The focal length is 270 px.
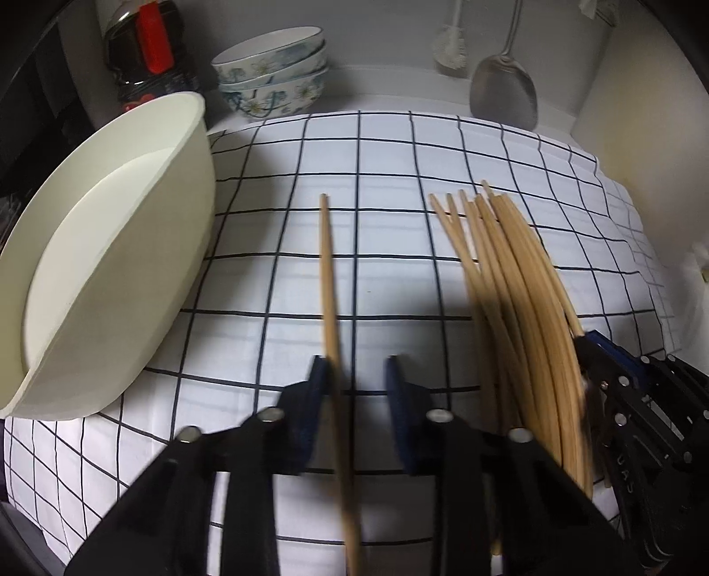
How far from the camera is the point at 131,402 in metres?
0.11

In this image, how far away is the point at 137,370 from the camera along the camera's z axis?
10.8cm

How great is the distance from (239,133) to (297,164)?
8.3 centimetres

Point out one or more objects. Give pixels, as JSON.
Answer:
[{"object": "big cream tub", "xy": [111, 265]}]

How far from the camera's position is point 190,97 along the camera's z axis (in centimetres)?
13.1

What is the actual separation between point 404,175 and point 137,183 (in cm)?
23.5

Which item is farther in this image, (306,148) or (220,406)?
(306,148)

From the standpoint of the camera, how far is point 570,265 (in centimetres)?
15.8

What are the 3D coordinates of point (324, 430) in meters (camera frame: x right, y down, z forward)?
(-0.014, 0.062, 0.115)

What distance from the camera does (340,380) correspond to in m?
0.13

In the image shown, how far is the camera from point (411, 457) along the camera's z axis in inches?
2.75

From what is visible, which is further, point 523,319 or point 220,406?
point 523,319

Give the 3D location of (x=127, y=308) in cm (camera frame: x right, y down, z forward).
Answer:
(-9.5, 0.5, 8.4)

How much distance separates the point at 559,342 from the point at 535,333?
0.061 ft

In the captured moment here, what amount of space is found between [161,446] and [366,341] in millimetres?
130

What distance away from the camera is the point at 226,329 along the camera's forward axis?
137 mm

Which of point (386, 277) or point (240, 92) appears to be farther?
point (240, 92)

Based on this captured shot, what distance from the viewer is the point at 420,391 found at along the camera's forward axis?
91 mm
